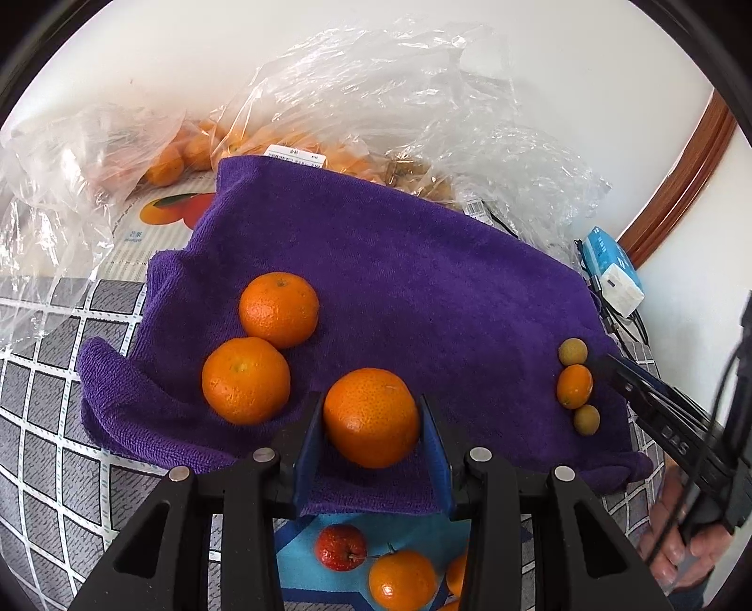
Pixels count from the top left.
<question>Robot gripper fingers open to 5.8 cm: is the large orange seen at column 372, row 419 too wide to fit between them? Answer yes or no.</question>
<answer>No.</answer>
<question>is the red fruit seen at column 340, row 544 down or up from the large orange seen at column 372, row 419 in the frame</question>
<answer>Down.</answer>
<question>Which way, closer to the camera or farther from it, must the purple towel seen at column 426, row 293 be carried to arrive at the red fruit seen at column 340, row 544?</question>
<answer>Closer.</answer>
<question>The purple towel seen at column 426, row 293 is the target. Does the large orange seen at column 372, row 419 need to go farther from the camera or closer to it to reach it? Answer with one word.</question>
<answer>Farther.</answer>
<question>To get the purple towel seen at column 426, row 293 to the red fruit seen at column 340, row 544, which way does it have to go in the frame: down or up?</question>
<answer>Down.</answer>
